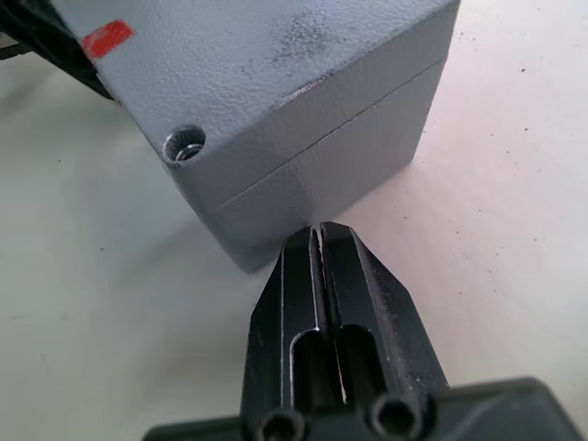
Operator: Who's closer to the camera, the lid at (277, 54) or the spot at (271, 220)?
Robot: the lid at (277, 54)
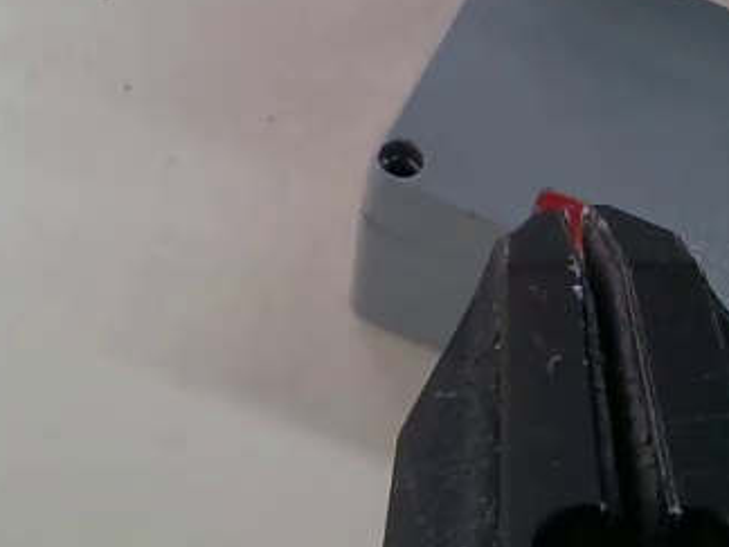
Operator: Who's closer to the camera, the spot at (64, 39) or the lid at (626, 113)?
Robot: the lid at (626, 113)
